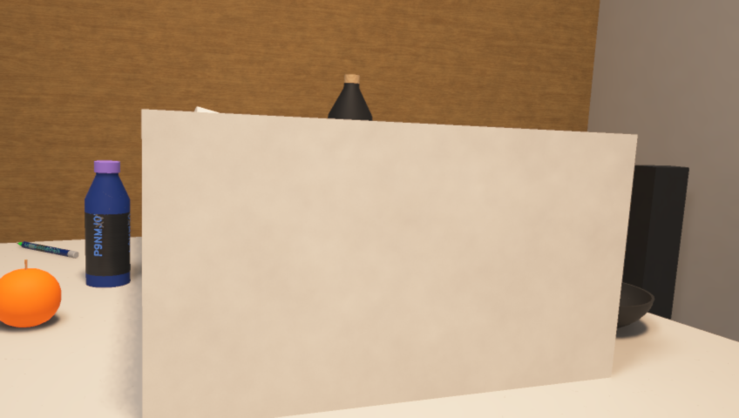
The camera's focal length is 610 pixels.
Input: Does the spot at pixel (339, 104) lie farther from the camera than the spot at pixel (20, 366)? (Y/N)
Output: Y.
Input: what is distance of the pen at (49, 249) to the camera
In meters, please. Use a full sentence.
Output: In this image, the depth of the pen at (49, 249) is roughly 0.917 m.
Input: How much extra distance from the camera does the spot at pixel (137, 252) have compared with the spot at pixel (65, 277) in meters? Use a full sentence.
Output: Depth-wise, the spot at pixel (137, 252) exceeds the spot at pixel (65, 277) by 0.159 m.
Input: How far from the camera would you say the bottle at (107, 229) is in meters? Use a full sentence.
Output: Along the camera's viewing axis, the bottle at (107, 229) is 0.747 m out.
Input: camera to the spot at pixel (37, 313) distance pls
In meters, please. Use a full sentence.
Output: In this image, the depth of the spot at pixel (37, 313) is roughly 0.592 m.
